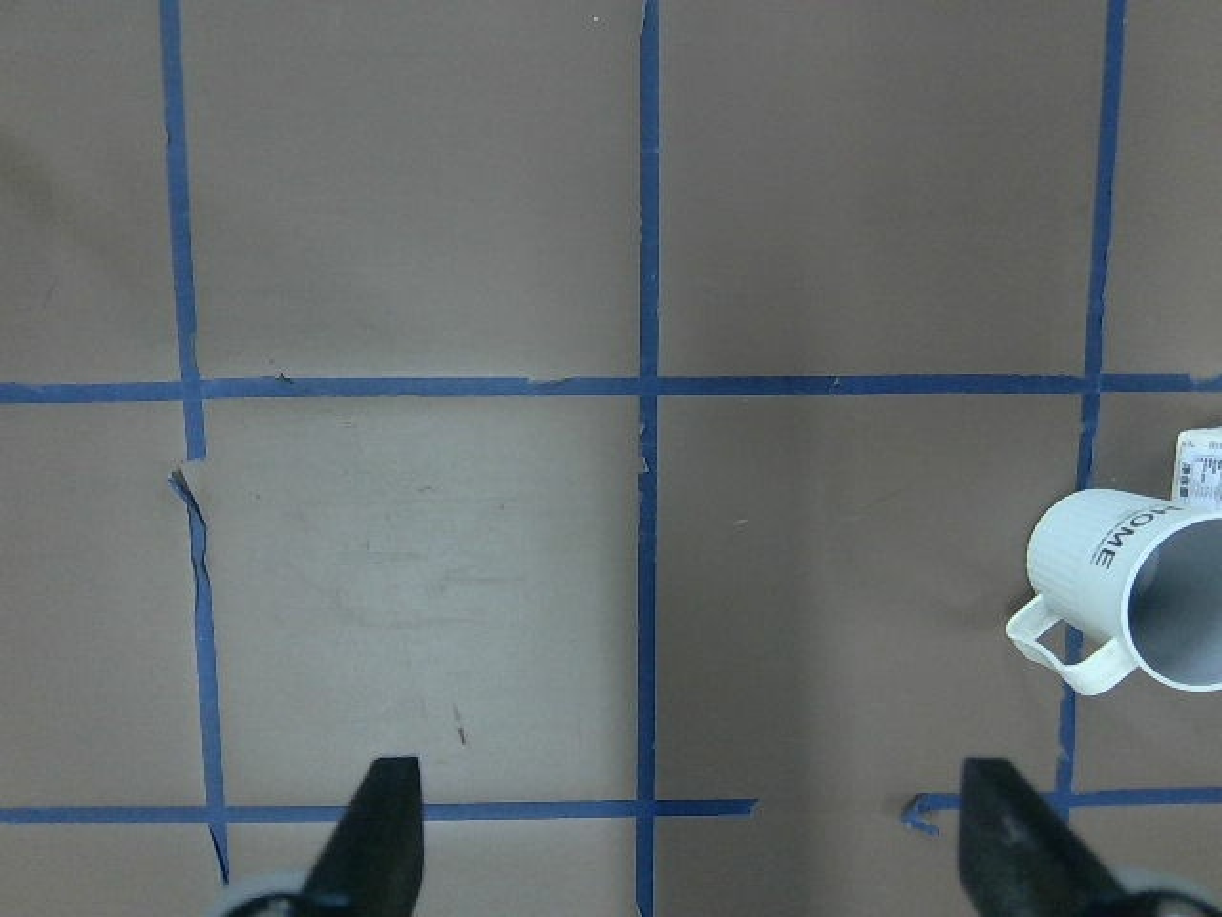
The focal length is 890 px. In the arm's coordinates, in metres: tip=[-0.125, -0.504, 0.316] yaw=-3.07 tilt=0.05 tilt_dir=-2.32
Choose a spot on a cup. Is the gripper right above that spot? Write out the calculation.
Cup: pixel (1121, 564)
Going straight down, the gripper lands at: (622, 522)
Error right in the image ≈ 0.225 m
Error up in the image ≈ -0.014 m
Image right, in the arm's axes = (cos(yaw), sin(yaw)) = (cos(-3.07), sin(-3.07)) = (-0.997, -0.072)
Image up, in the arm's axes = (-sin(yaw), cos(yaw)) = (0.072, -0.997)
Move = error right × image right + error up × image up = 0.225 × (-0.997, -0.072) + (-0.014) × (0.072, -0.997) = (-0.225, -0.002) m
Target = tip + move = (-0.125, -0.504) + (-0.225, -0.002) = (-0.350, -0.506) m
Length of the move = √((-0.225)² + (-0.002)²) = 0.225 m
Lined up (within 0.02 m)? 0.225 ≥ 0.02, so no
